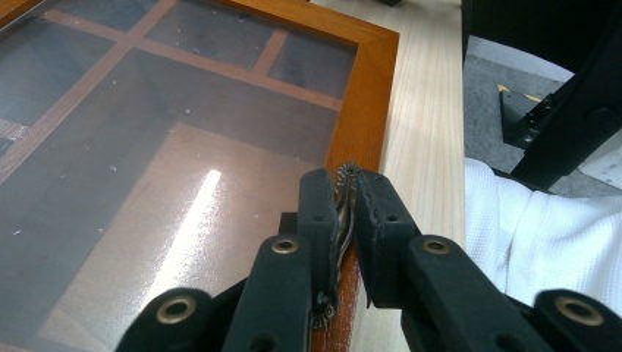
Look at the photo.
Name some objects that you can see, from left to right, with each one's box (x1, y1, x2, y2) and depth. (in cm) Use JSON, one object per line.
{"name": "wooden framed glass panel", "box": [0, 0, 398, 351], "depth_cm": 17.8}
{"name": "white cloth", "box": [465, 160, 622, 315], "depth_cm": 27.4}
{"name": "black metal bracket", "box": [499, 91, 553, 150], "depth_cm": 135.2}

